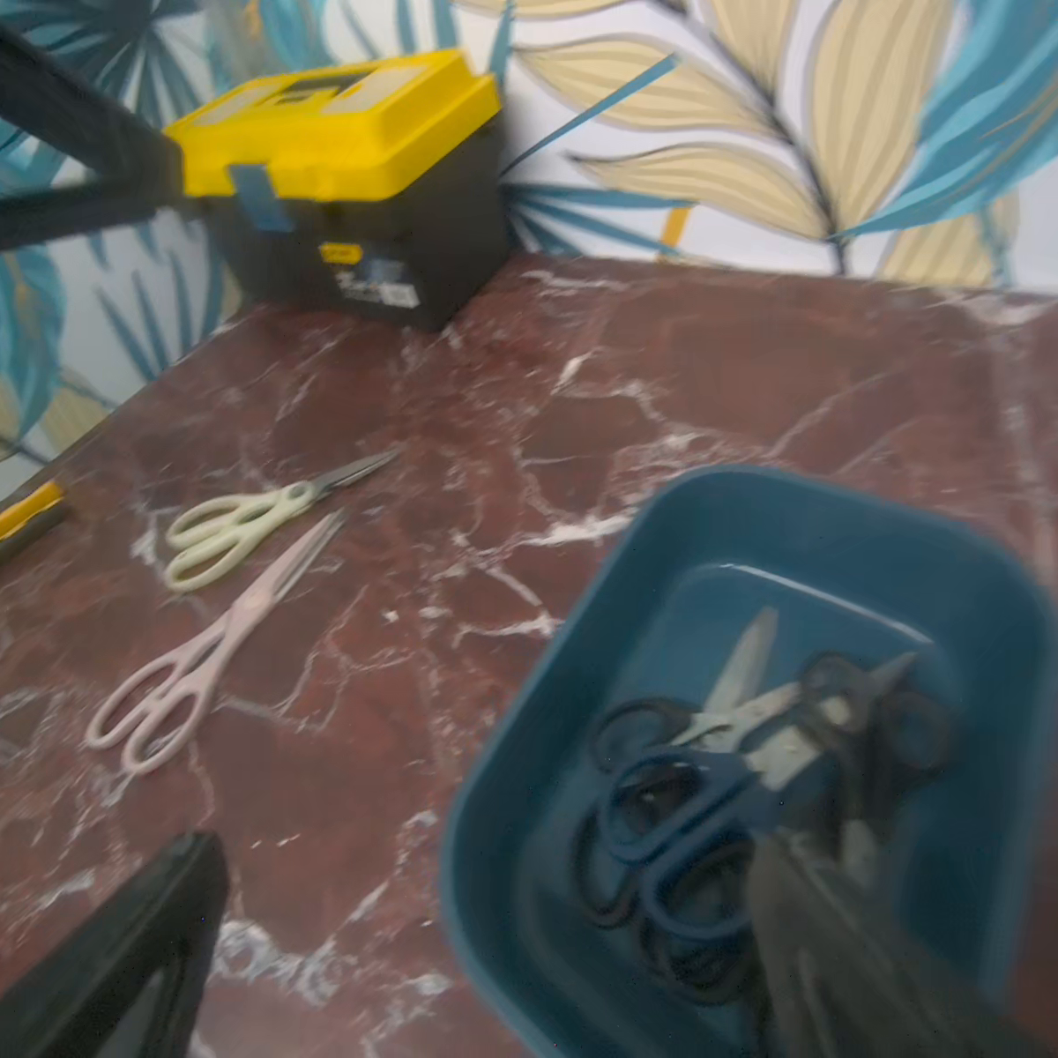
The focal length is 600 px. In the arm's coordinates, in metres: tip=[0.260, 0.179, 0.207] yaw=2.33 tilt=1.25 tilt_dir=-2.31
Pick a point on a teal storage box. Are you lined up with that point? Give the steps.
Teal storage box: pixel (567, 695)
Where the gripper would land, going straight down: (594, 1029)
Offset right in the picture ≈ 0.004 m
Offset up in the picture ≈ 0.112 m
Picture right, in the arm's axes = (cos(yaw), sin(yaw)) = (cos(2.33), sin(2.33)) = (-0.688, 0.725)
Picture up, in the arm's axes = (-sin(yaw), cos(yaw)) = (-0.725, -0.688)
Move = offset right · picture right + offset up · picture up = 0.004 · (-0.688, 0.725) + 0.112 · (-0.725, -0.688) = (-0.084, -0.074) m
New position = tip + move = (0.260, 0.179) + (-0.084, -0.074) = (0.176, 0.105) m
Distance to move = √((-0.084)² + (-0.074)²) = 0.112 m
Lined up (within 0.02 m)? 0.112 ≥ 0.02, so no
